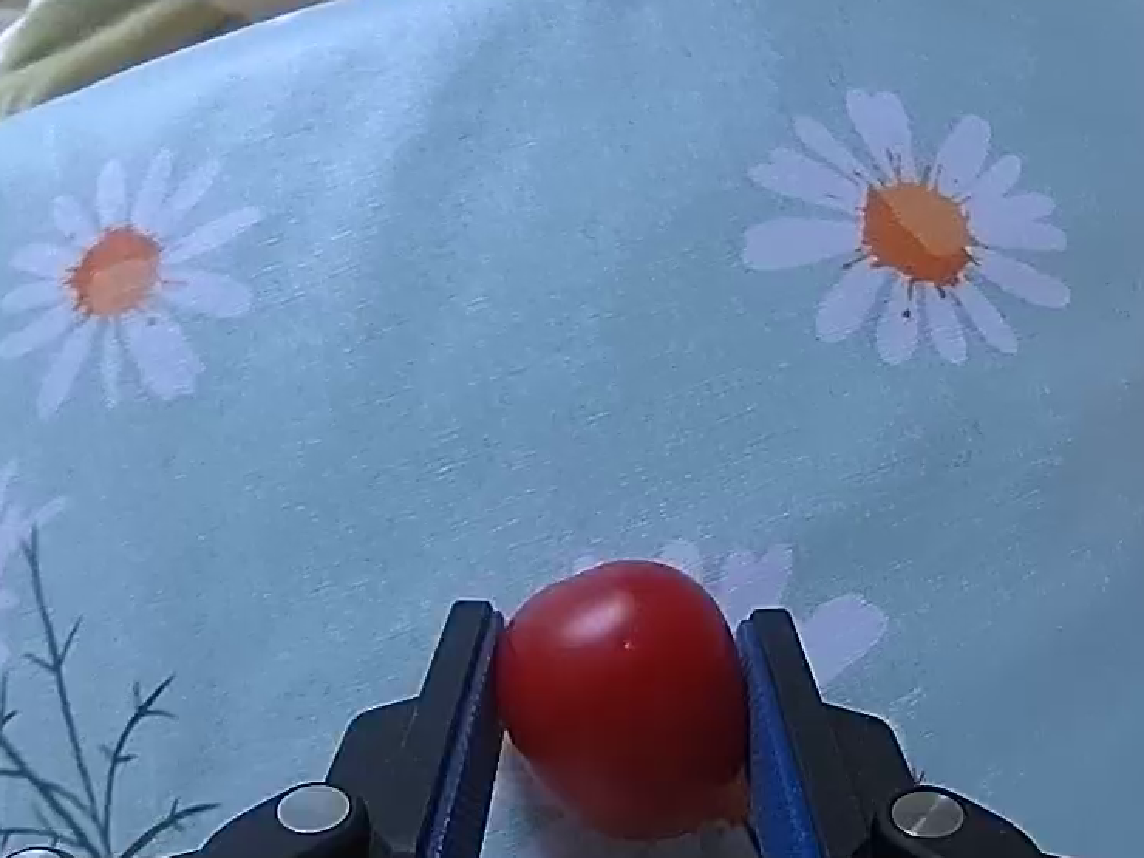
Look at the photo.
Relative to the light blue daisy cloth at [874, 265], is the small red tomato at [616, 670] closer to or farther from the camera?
closer
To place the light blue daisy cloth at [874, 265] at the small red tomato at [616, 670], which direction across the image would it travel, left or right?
left
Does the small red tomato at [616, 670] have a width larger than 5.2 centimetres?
no
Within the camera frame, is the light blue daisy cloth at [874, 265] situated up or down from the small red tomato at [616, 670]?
up
